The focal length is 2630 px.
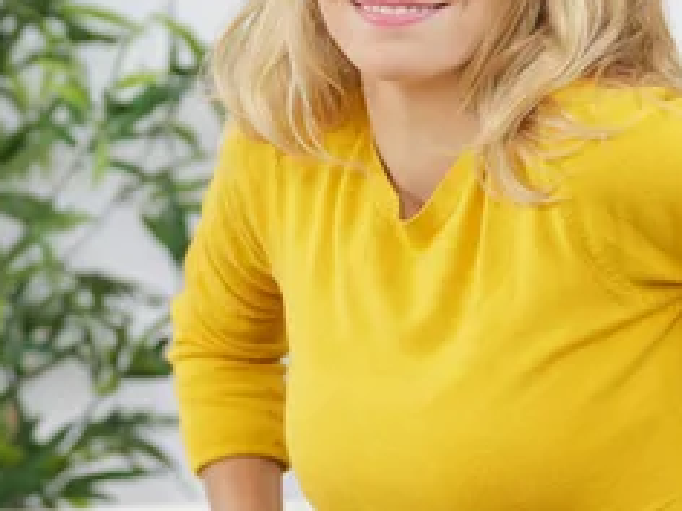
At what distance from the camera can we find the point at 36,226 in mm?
3725

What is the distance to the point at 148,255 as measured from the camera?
13.0 feet

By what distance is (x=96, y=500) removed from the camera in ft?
12.4

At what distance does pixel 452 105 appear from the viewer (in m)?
1.65

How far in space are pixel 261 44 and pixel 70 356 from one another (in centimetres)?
207

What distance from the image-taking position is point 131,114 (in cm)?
362

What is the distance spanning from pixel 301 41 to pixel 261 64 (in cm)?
5

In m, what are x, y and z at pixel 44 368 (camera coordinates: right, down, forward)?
(-0.42, 0.16, 3.75)

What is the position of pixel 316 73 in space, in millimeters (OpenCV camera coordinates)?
(-16, -119, 1723)

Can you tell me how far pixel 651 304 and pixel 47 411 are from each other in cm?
249

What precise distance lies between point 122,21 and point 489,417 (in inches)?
89.7

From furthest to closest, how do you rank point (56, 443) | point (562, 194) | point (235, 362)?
point (56, 443) → point (235, 362) → point (562, 194)

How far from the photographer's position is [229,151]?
5.90 feet

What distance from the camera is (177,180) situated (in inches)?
152

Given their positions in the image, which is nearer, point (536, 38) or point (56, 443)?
point (536, 38)

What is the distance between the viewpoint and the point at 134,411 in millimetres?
3894

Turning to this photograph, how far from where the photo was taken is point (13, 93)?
378 cm

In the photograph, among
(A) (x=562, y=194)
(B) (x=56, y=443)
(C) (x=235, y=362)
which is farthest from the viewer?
(B) (x=56, y=443)

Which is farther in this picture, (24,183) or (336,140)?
(24,183)

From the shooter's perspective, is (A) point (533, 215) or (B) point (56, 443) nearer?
(A) point (533, 215)

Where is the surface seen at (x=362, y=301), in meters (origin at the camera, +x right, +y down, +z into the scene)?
(0.01, 0.03, 1.63)

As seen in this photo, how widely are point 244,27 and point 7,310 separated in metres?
2.01

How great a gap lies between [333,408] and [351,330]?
0.05m
